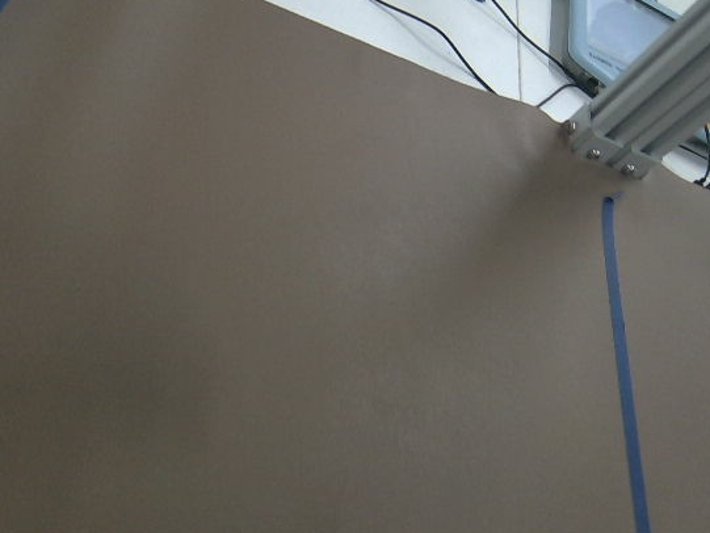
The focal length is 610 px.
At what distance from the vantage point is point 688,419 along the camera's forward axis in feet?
1.21

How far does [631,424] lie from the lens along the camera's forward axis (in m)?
0.35

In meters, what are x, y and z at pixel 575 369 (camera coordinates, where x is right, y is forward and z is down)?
(0.128, 0.354, 0.060)

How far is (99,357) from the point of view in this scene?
25.7 cm

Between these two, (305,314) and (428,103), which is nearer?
(305,314)

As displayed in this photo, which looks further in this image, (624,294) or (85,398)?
(624,294)

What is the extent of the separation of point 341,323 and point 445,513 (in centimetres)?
10.2

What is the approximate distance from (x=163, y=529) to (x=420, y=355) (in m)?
0.15

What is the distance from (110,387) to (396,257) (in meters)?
0.16

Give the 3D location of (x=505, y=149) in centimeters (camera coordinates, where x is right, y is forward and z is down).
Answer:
(10.5, 42.4, -8.2)

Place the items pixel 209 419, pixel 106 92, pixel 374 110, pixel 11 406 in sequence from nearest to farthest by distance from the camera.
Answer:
pixel 11 406
pixel 209 419
pixel 106 92
pixel 374 110

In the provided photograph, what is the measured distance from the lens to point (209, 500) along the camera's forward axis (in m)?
0.25

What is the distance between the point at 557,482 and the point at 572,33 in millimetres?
549

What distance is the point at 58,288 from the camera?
10.42 inches

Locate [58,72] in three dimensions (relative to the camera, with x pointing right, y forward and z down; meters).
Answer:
(-0.152, 0.314, -0.100)

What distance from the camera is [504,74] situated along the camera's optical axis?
2.128 ft

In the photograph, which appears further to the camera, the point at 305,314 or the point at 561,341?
the point at 561,341

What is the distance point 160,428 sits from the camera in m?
0.25

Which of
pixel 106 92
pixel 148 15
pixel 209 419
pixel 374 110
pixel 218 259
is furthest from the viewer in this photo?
pixel 374 110

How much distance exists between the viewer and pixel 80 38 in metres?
0.33

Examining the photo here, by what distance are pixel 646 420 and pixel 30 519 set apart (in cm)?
31.8

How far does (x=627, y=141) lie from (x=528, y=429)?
0.23 meters

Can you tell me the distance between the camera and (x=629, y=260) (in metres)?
0.42
